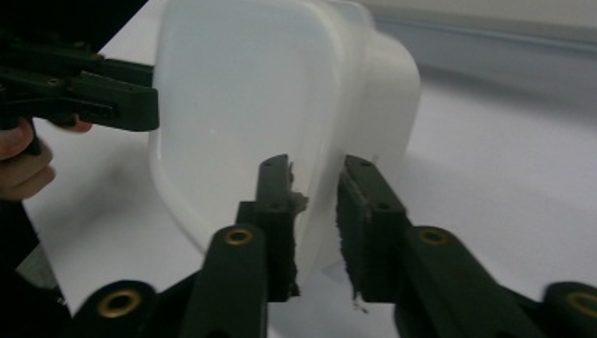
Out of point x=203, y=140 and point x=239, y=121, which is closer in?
point x=239, y=121

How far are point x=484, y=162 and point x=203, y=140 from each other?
139 millimeters

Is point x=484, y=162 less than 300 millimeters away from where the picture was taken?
yep

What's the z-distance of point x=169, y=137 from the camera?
175 millimeters

